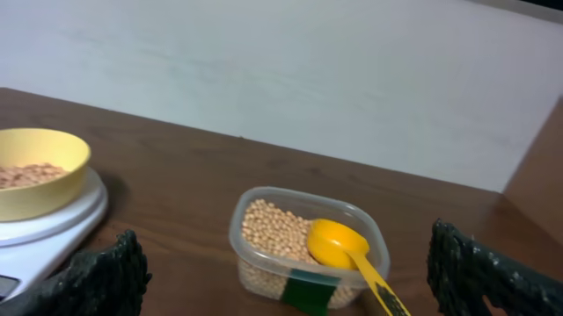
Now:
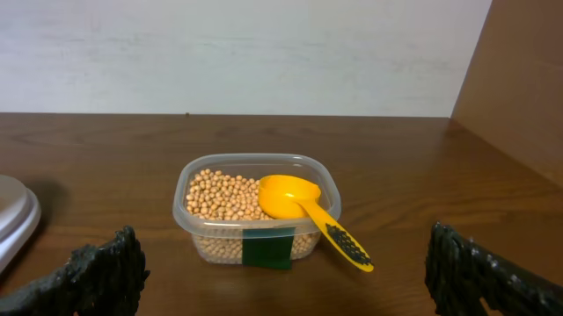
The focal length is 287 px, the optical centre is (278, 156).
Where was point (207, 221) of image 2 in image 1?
[258, 251]
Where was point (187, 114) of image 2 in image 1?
[241, 137]
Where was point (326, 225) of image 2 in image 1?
[376, 284]
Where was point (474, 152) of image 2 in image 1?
[526, 236]
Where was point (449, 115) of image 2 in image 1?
[500, 190]
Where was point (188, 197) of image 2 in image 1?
[244, 223]
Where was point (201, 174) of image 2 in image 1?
[256, 203]
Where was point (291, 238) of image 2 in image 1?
[334, 287]
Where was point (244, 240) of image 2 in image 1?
[289, 279]
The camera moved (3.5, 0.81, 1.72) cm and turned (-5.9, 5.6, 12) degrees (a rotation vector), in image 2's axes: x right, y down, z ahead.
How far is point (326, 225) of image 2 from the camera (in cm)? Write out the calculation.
Same point in image 1: (376, 284)
Lens distortion: small
Corrected for the turn = (376, 284) rotated by (5.9, -5.6, -12) degrees = (363, 228)
Parallax in x = 363 - 326 = 37 px
Pixels from centre = 363 - 278 = 85 px
Depth = (focal length × move right - pixels from centre × move ahead) / parallax = (287 × 3.5 - 85 × 1.72) / 37 = (1004.5 - 146.2) / 37 = 858.3 / 37 = 23.2 cm
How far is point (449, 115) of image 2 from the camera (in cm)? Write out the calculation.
Same point in image 1: (500, 190)
Lens distortion: small
Corrected for the turn = (500, 190) rotated by (5.9, -5.6, -12) degrees = (458, 118)
Parallax in x = 458 - 449 = 9 px, too small to triangulate
Estimated depth ≈ 69.4 cm
